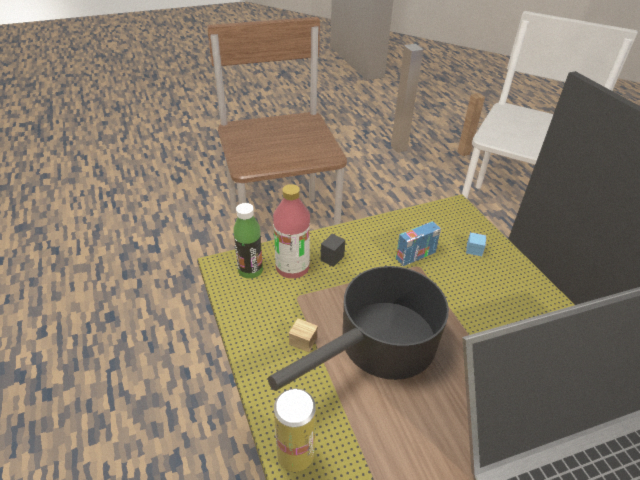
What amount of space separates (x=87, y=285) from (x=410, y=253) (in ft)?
4.904

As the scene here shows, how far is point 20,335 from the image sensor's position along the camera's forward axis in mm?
1808

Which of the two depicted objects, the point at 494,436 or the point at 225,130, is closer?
the point at 494,436

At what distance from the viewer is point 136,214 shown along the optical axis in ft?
7.664

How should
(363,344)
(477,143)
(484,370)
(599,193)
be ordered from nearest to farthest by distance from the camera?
(484,370) → (363,344) → (599,193) → (477,143)

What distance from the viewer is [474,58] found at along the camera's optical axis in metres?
3.834

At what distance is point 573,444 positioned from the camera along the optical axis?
2.397 feet

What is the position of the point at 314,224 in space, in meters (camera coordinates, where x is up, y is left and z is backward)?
(0.071, 0.025, -2.313)

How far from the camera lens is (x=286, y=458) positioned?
2.221 feet

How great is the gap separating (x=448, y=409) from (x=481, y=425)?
0.105m

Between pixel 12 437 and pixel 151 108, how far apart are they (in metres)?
2.128

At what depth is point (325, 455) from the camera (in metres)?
0.722

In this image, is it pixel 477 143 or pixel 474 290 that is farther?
pixel 477 143

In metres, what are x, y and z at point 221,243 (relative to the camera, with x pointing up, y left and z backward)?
(-0.015, 0.431, -2.201)

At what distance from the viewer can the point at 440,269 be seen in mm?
1012

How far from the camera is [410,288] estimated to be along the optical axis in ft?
2.944

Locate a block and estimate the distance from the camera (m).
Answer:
(332, 250), 0.983 m

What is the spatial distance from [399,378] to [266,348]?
0.228m
